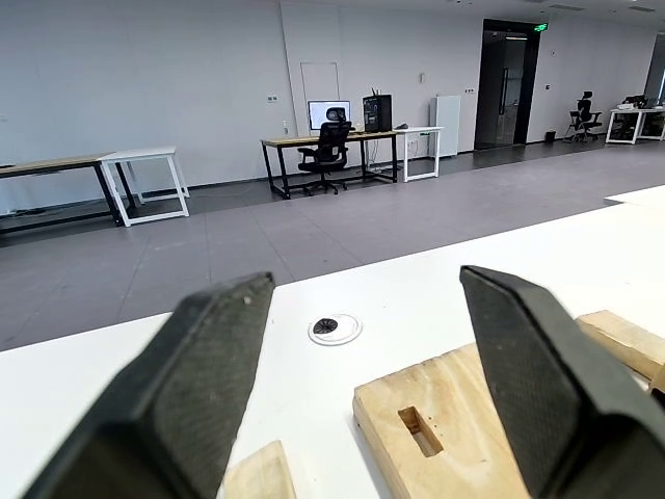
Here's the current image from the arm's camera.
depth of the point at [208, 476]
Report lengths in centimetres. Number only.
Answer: 6.3
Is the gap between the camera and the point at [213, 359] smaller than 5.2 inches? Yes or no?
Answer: Yes
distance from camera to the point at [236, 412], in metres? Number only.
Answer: 0.074
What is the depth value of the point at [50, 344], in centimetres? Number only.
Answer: 38.2
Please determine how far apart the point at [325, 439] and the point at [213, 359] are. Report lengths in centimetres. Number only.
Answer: 20.1
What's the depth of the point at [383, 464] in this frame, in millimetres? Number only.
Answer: 202
